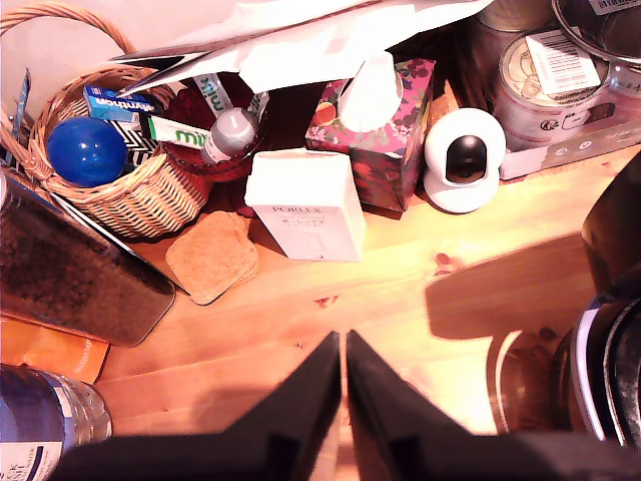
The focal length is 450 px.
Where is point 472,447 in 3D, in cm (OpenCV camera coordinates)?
(1.8, 2.5, 5.5)

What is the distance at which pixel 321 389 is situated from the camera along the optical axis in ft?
0.311

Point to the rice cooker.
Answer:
[611,372]

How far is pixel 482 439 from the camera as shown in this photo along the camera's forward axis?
56mm

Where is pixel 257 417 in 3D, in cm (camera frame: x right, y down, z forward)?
(-1.2, 3.3, 8.4)

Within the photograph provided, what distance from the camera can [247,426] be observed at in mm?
81

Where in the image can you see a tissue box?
[378,133]

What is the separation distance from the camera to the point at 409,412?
0.085 meters

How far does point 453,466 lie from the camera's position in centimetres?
5.2

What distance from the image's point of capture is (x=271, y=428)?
0.264ft

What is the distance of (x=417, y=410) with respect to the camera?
85 mm

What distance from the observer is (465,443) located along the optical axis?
5.6 cm
